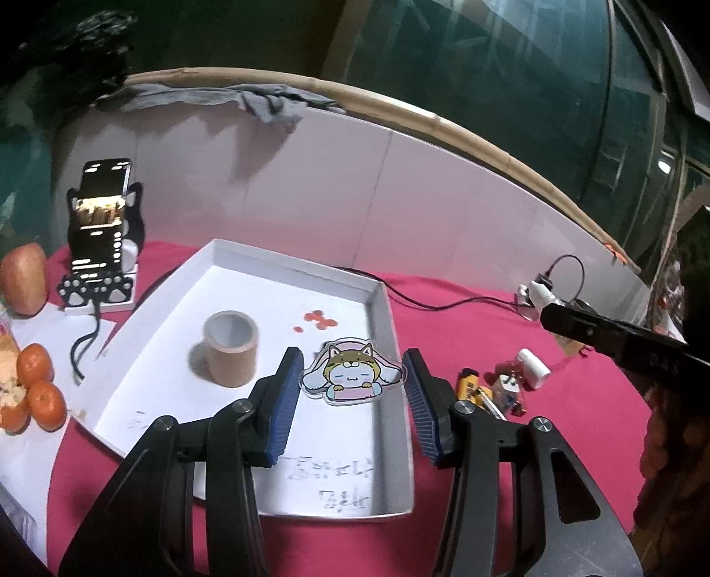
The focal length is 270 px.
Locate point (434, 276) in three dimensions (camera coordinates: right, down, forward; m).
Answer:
(0.168, -0.028, 0.530)

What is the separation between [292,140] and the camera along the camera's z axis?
342 mm

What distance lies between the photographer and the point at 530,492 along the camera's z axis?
0.05 metres

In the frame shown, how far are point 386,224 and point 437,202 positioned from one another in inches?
4.02

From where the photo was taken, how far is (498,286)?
594mm

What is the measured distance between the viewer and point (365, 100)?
1.159ft

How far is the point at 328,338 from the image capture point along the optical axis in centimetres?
31.1

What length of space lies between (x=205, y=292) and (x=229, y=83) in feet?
1.00

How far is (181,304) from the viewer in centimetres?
27.8

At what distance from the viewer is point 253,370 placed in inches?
8.92

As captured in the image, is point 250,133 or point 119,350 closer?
point 119,350

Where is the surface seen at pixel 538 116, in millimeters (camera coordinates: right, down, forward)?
(561, -521, 545)

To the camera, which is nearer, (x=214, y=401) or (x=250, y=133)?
(x=214, y=401)

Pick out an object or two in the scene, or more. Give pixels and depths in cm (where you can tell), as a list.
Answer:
- stand (135, 222): 26.4 cm
- flat cartoon charm (351, 377): 10.7 cm
- white tray (386, 306): 33.6 cm
- cardboard tube (230, 355): 19.3 cm
- apple (24, 285)

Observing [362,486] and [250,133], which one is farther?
[250,133]

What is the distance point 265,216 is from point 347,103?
0.724ft

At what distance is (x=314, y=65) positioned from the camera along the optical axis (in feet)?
1.23

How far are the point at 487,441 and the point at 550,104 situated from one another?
95.6 cm
